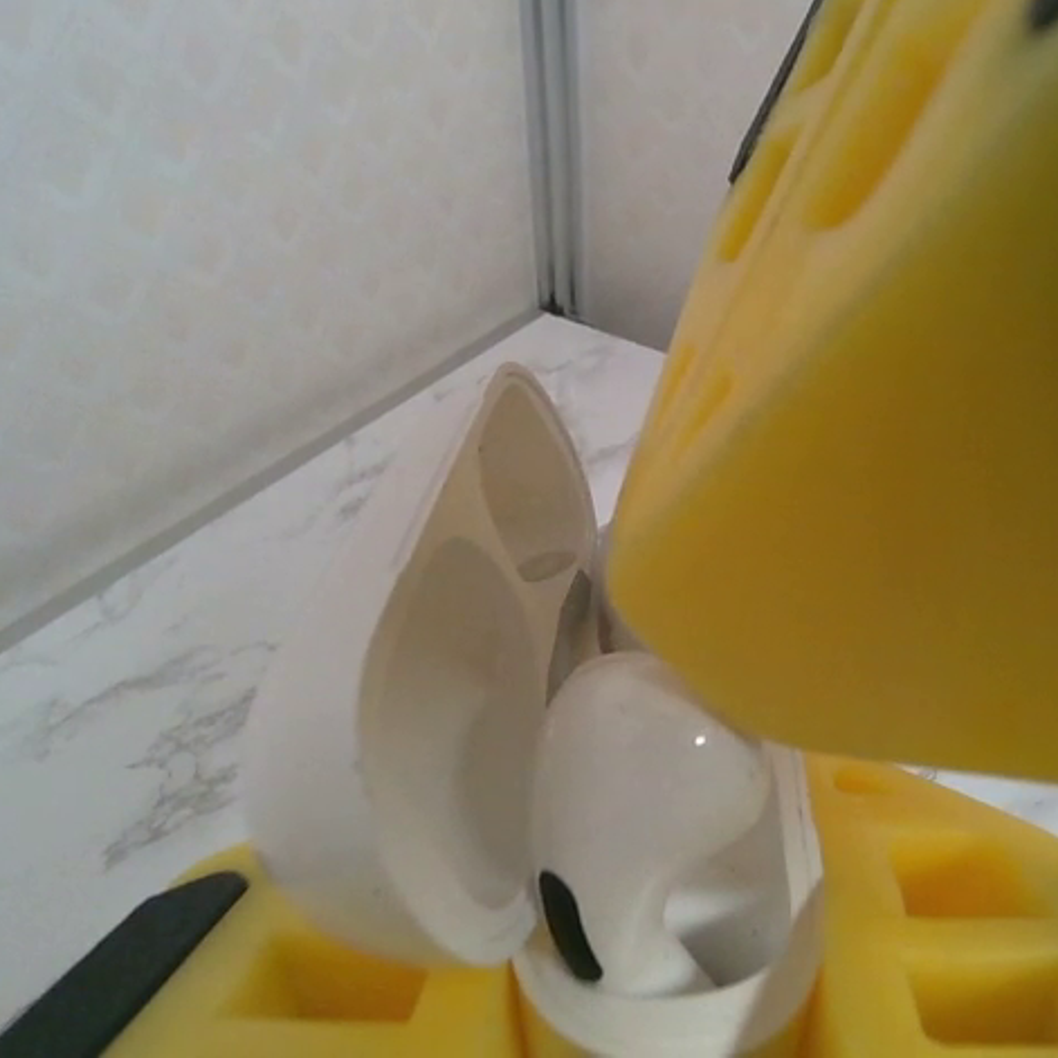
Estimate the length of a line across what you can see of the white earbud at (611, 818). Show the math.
Actual size ~ 1.3 cm
Opposite edges: (534, 795), (720, 850)
Apparent size = sqrt((720 - 534)**2 + (850 - 795)**2) = 194 px
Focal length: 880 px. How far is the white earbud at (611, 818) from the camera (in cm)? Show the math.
Depth = focal length * actual size / apparent size = 880 * 1.3 / 194 = 5.9 cm
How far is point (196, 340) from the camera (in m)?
0.57
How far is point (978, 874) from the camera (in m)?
0.07
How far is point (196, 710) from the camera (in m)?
0.47
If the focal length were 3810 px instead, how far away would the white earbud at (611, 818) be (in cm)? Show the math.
Depth = focal length * actual size / apparent size = 3810 * 1.3 / 194 = 25.5 cm
